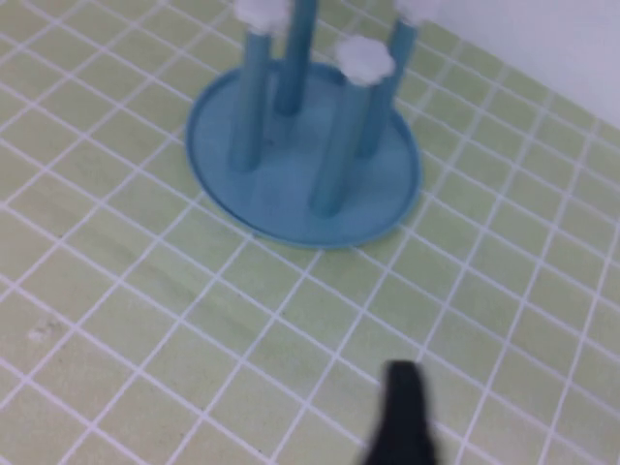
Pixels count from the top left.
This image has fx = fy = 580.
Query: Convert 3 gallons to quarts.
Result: 12 quarts
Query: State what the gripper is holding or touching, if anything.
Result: Nothing
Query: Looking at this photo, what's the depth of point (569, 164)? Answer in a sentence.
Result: From the viewpoint of this photo, point (569, 164) is 52.9 cm away.
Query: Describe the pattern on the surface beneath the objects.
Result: The surface is pale green with a grid of light lines forming squares.
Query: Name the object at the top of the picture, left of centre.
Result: A blue stand with upright posts
